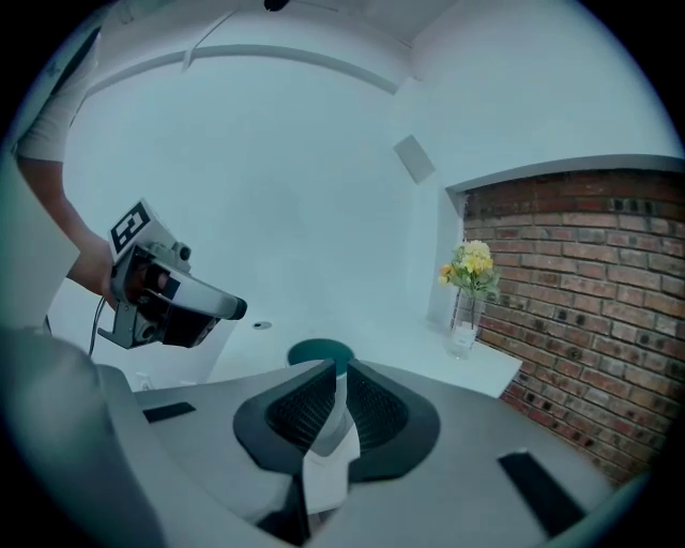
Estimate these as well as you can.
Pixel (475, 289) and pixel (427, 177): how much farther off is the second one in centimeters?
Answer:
By about 34.7 cm.
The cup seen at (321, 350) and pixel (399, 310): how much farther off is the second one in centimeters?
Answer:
By about 61.9 cm.
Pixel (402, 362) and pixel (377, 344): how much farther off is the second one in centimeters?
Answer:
By about 9.2 cm.
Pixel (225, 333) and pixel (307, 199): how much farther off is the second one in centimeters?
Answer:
By about 10.5 cm.
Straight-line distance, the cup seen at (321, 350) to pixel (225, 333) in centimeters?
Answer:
approx 51.6 cm
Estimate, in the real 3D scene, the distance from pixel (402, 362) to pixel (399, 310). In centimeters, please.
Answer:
It's about 46.5 cm.
